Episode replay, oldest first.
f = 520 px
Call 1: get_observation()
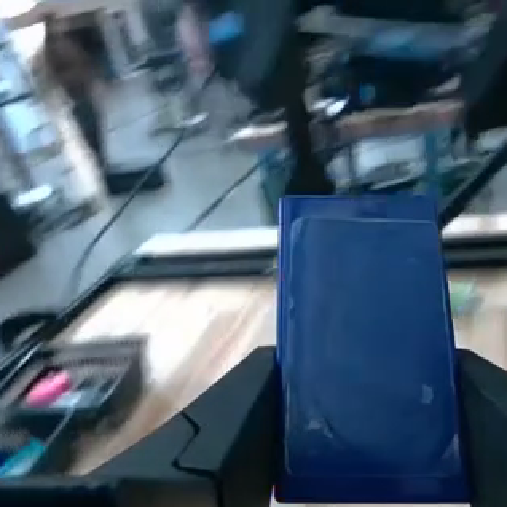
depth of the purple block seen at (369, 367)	9.6 cm
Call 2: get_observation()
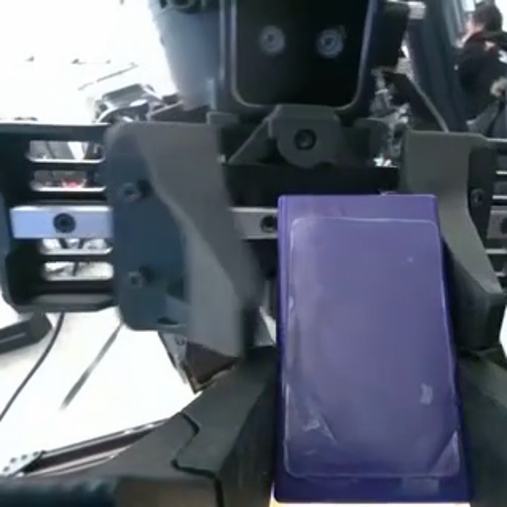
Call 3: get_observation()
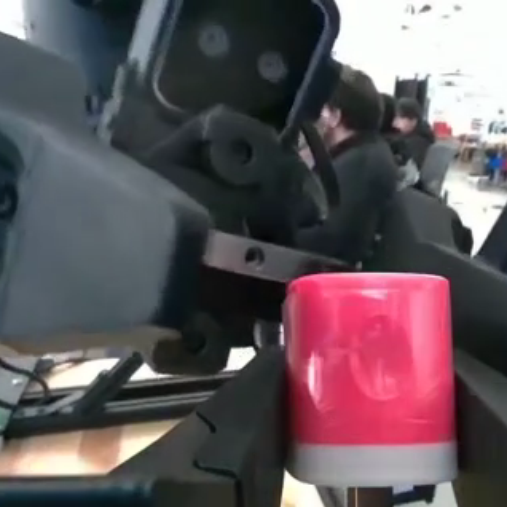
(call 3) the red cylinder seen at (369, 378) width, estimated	2.8 cm
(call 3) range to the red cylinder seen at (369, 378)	8.4 cm
